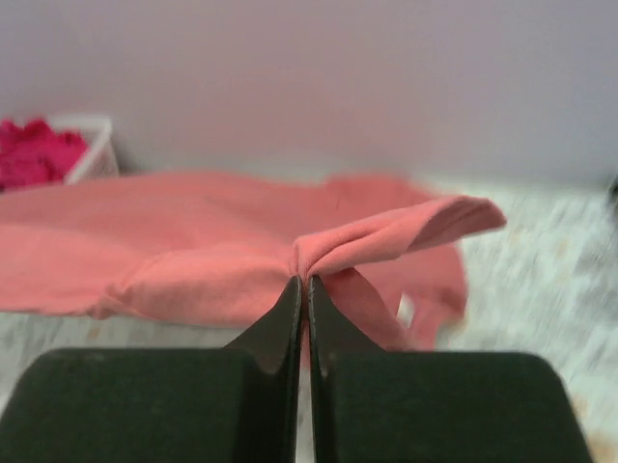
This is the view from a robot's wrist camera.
Q: which one closer to camera, the point at (299,45) or the point at (367,303)? Reply in plain English.
A: The point at (367,303) is closer.
Q: How far away does the point at (61,138) sit from the point where this was shot? Use millimeters. Reply in plain English.
A: The point at (61,138) sits about 694mm away.
Q: Between the point at (570,181) and the point at (249,310), which is at greater depth? Reply in plain English.
A: That would be the point at (570,181).
Q: Kindly provide the distance between the point at (491,254) and the point at (61,138). Use millimeters. Reply in plain English.
A: Around 757mm.
Q: depth from camera for the point at (535,76)
Use millimeters. Reply in plain English.
A: About 468mm from the camera.
Q: What is the distance between the camera and the point at (491,254)? Use millimeters. Reply in plain English.
A: That's 509mm.
